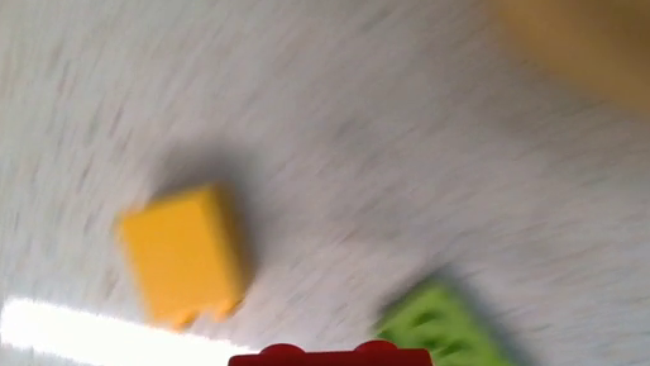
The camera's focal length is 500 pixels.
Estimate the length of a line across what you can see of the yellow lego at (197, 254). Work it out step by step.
Real size ≈ 4.5 cm
Edges: (133, 279), (247, 236)
Size in the image = √((247 − 133)² + (279 − 236)²) = 122 px
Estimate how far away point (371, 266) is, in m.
0.190
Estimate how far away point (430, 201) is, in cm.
18.5
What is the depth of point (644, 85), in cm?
17.2
